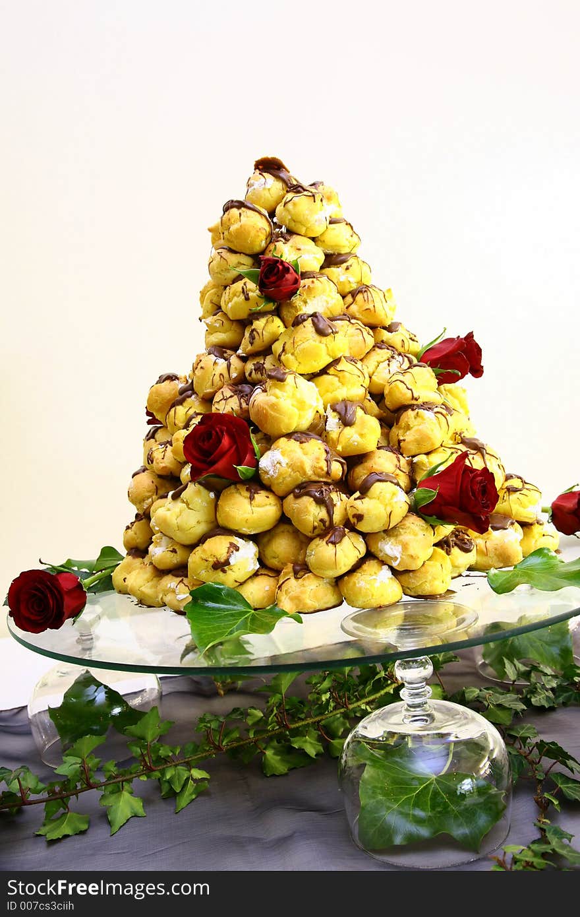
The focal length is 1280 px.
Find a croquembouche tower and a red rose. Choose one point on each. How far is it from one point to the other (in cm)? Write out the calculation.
Croquembouche tower: pixel (312, 432), depth ≈ 87.2 cm
Red rose: pixel (462, 494), depth ≈ 81.2 cm
Gap across the image ≈ 10.3 cm
Depth gap = 87.2 - 81.2 = 6.0 cm
Distance = sqrt(gap across the image^2 + depth gap^2) = sqrt(10.3^2 + 6.0^2) = 11.9 cm
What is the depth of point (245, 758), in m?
0.963
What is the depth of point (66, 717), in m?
0.993
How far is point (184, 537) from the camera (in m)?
0.871
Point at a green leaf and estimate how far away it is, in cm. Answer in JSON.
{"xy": [422, 802], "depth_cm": 82.8}
